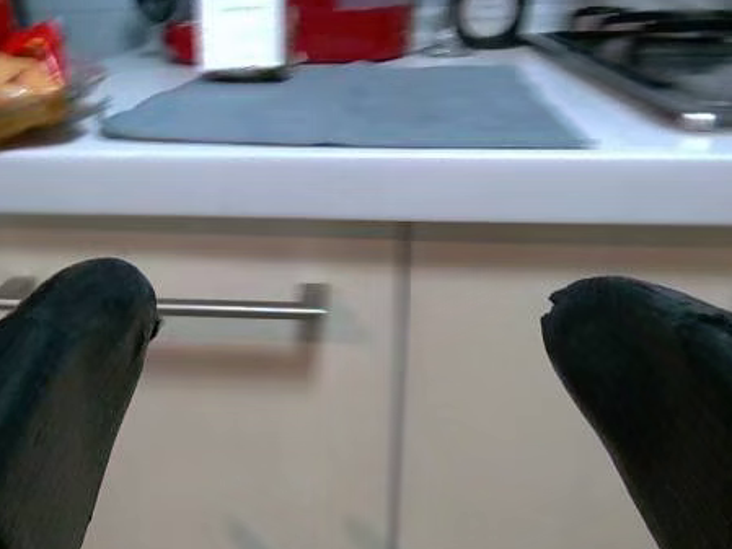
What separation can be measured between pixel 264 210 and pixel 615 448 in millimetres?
289

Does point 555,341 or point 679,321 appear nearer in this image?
point 679,321

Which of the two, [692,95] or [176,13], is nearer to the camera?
[692,95]

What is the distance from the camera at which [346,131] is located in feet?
1.29

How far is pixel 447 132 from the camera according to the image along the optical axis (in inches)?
15.60

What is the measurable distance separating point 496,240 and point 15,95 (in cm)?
27.3

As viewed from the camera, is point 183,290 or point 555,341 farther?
point 183,290

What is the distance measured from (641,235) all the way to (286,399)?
233mm

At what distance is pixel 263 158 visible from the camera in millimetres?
352

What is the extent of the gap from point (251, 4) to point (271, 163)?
0.729 feet

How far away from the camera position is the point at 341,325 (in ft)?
1.32

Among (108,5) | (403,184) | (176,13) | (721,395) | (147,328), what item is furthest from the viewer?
(108,5)

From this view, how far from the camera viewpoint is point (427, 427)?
433 millimetres

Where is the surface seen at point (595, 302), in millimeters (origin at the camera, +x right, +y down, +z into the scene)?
(32, 4, 95)

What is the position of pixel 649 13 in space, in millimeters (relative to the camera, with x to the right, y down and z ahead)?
(273, -253, 644)

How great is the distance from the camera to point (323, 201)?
360 mm

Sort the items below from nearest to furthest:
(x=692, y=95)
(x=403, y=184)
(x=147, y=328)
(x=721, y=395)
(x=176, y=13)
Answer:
(x=721, y=395) → (x=147, y=328) → (x=403, y=184) → (x=692, y=95) → (x=176, y=13)

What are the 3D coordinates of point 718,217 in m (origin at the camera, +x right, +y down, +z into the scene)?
(0.181, -0.030, 0.354)

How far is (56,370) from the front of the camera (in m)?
0.07

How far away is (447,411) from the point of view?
427 millimetres

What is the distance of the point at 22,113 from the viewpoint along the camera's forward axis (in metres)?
0.34

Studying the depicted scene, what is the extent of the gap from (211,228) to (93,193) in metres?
0.07

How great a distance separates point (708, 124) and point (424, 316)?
19.8 centimetres
